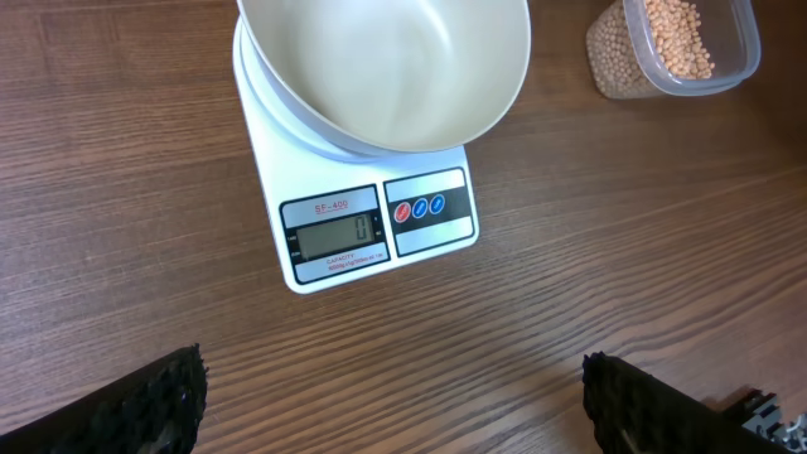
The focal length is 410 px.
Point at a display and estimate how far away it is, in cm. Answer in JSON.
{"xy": [337, 235], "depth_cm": 27.6}
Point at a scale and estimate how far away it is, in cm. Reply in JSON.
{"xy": [371, 213], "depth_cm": 28.6}
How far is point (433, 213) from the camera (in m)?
0.305
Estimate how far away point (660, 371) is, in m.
0.403
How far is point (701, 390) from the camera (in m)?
0.423
